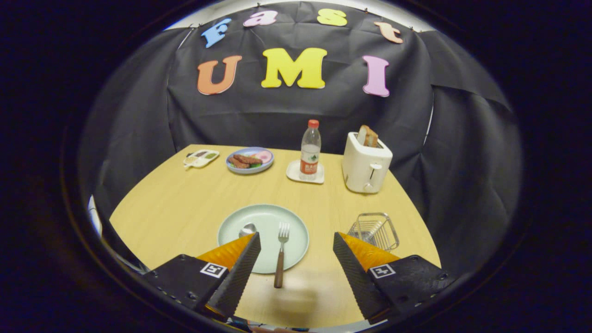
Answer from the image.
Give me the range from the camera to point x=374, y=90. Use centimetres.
60.9
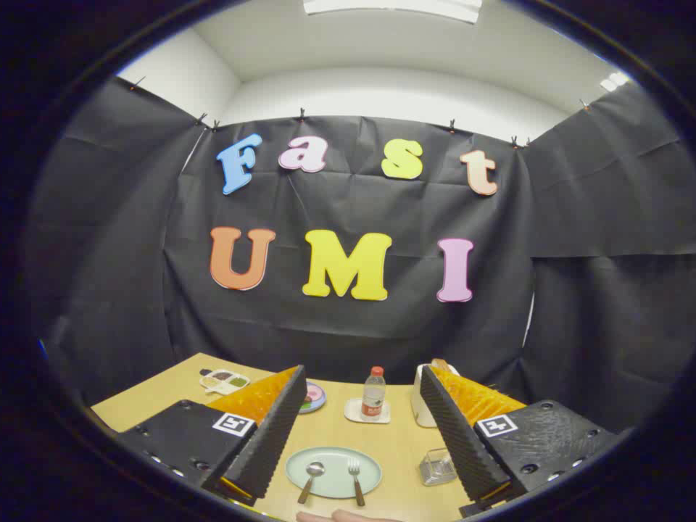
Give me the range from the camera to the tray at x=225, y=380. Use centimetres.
62.6
